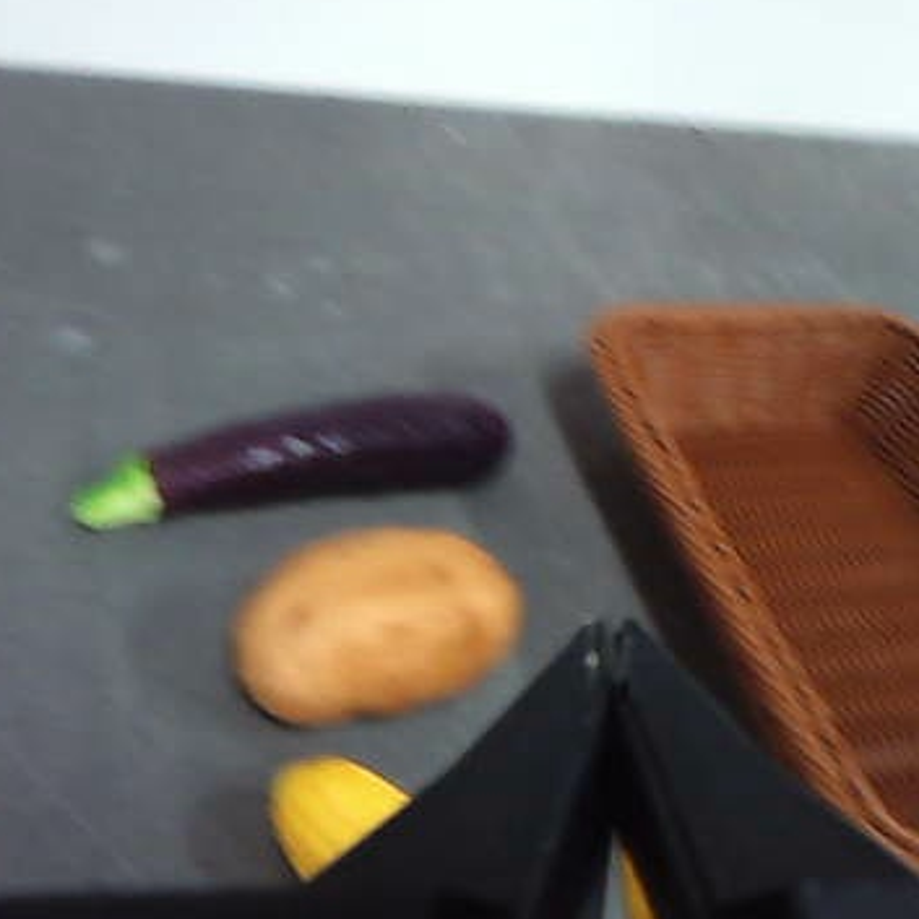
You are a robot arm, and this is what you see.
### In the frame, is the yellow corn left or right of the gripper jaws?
left

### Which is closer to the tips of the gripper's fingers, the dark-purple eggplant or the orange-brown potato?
orange-brown potato

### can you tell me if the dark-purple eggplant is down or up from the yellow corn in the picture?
up

